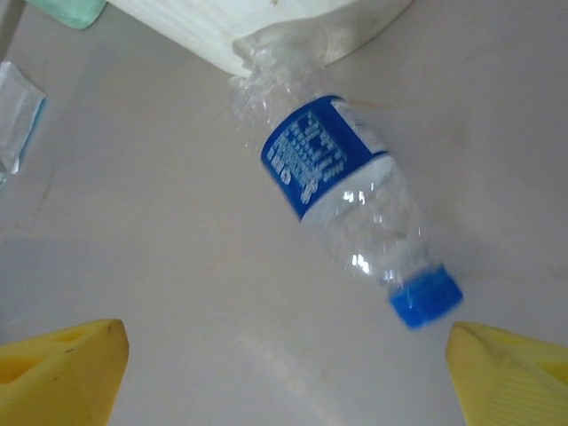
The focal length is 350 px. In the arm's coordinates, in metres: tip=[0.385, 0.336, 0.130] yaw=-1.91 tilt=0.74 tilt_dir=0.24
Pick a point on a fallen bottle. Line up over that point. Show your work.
Fallen bottle: pixel (342, 190)
Going straight down, the gripper lands at: (377, 297)
Error right in the picture ≈ -0.003 m
Error up in the picture ≈ 0.052 m
Picture right, in the arm's axes = (cos(yaw), sin(yaw)) = (cos(-1.91), sin(-1.91)) = (-0.333, -0.943)
Picture up, in the arm's axes = (-sin(yaw), cos(yaw)) = (0.943, -0.333)
Move = error right · picture right + error up · picture up = -0.003 · (-0.333, -0.943) + 0.052 · (0.943, -0.333) = (0.050, -0.014) m
New position = tip + move = (0.385, 0.336) + (0.050, -0.014) = (0.435, 0.322) m
Length of the move = √(0.050² + (-0.014)²) = 0.052 m
Lined up to begin with (within 0.02 m)? 0.052 ≥ 0.02, so no
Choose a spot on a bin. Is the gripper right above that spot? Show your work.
Bin: pixel (293, 32)
Going straight down, the gripper lands at: (377, 297)
Error right in the picture ≈ -0.031 m
Error up in the picture ≈ 0.143 m
Picture right, in the arm's axes = (cos(yaw), sin(yaw)) = (cos(-1.91), sin(-1.91)) = (-0.333, -0.943)
Picture up, in the arm's axes = (-sin(yaw), cos(yaw)) = (0.943, -0.333)
Move = error right · picture right + error up · picture up = -0.031 · (-0.333, -0.943) + 0.143 · (0.943, -0.333) = (0.145, -0.018) m
New position = tip + move = (0.385, 0.336) + (0.145, -0.018) = (0.530, 0.318) m
Length of the move = √(0.145² + (-0.018)²) = 0.146 m
Lined up (within 0.02 m)? 0.146 ≥ 0.02, so no
